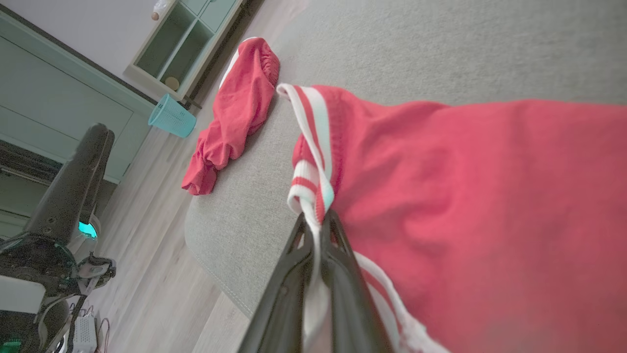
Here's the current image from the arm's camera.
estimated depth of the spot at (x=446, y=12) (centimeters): 18.5
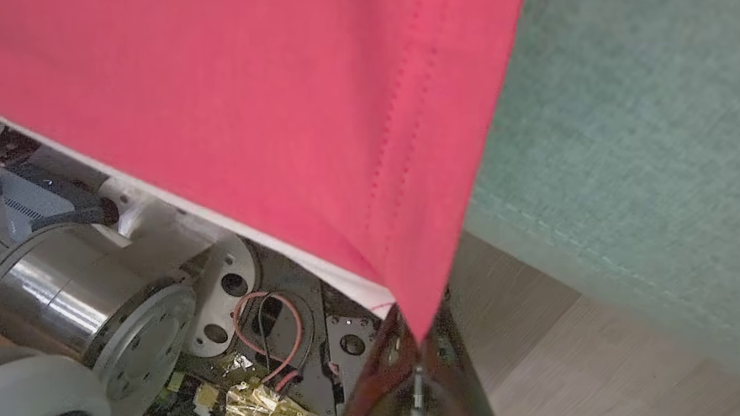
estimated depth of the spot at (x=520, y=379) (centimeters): 49.5
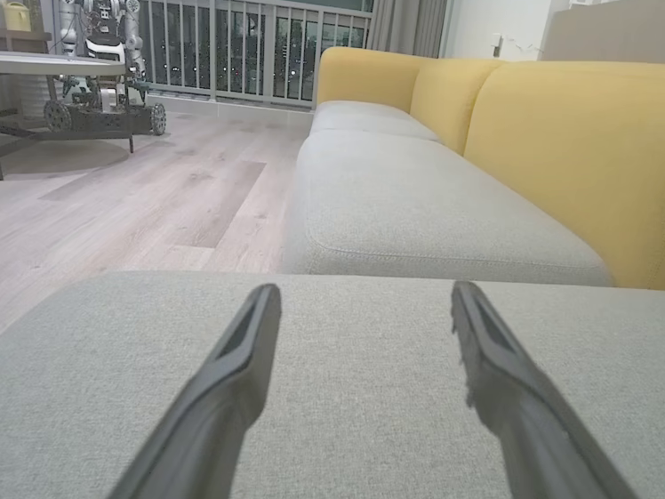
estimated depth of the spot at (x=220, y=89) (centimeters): 401.1
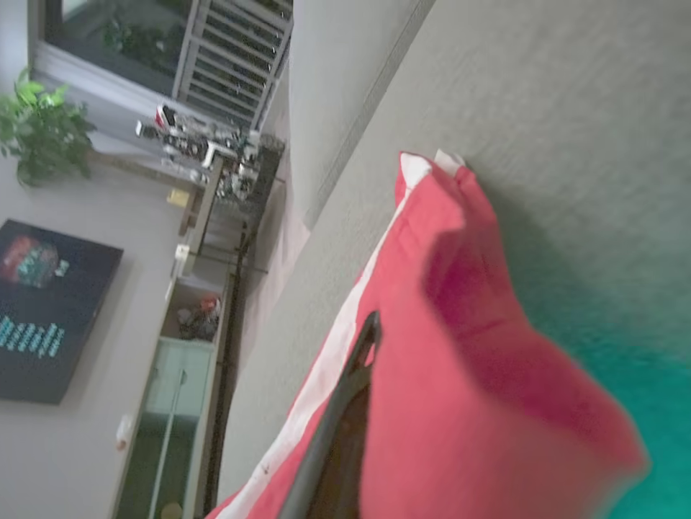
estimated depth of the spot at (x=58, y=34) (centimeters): 356.8
